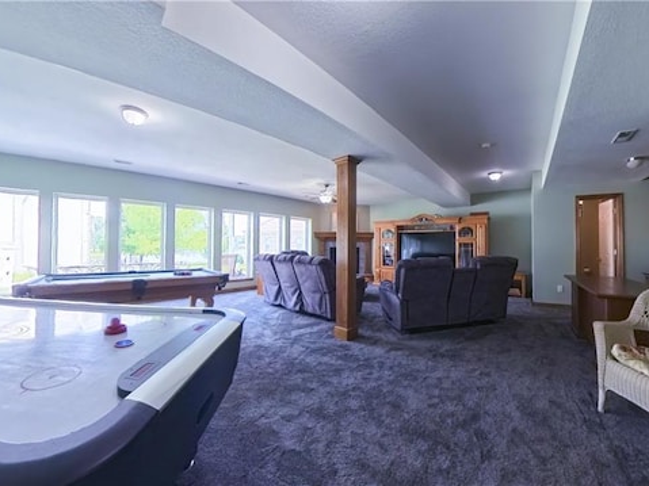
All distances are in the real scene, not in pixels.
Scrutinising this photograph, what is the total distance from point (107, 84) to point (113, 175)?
12.0 ft

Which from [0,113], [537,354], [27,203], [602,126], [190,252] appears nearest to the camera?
[602,126]

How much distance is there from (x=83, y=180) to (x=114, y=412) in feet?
19.6

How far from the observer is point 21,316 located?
6.61ft

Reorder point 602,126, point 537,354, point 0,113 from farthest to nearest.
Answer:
point 0,113 → point 537,354 → point 602,126

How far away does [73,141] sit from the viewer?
168 inches

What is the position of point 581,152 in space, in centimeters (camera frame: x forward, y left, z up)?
(308, -274, 96)

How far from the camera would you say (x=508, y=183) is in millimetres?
6008

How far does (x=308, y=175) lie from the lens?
18.9 ft

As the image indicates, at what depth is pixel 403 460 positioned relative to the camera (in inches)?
61.9

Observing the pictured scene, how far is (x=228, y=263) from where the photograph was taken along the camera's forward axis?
7.54 m

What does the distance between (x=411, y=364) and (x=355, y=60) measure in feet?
8.20

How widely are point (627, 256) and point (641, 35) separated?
446 cm

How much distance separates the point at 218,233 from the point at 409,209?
4.74m

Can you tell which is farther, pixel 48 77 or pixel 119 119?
pixel 119 119

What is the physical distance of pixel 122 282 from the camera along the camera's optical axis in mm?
3615

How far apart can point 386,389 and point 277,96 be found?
222 centimetres

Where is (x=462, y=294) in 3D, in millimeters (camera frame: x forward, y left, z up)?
(3896, -1798, -665)

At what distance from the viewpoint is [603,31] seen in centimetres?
136

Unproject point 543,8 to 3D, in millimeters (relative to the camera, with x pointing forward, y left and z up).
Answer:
(1557, -1168, 1241)

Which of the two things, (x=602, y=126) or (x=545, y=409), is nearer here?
(x=545, y=409)

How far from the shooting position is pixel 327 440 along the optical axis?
1770 millimetres
